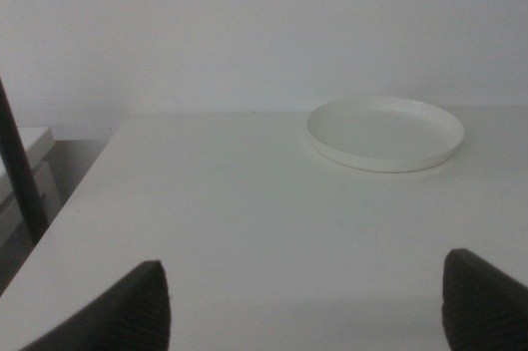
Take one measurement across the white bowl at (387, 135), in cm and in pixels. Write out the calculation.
Actual size ≈ 17.9 cm
Edge pixels: (310, 134), (463, 134)
Size in the image = 463 − 310 = 153 px
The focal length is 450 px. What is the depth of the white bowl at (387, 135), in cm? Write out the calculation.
Depth = focal length × actual size ÷ size in the image = 450 × 17.9 ÷ 153 = 52.6 cm
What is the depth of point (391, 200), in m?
0.439
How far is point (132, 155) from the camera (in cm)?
53.7
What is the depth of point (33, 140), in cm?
59.6
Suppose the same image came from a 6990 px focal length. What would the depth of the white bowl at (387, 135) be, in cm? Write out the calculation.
Depth = focal length × actual size ÷ size in the image = 6990 × 17.9 ÷ 153 = 817.8 cm
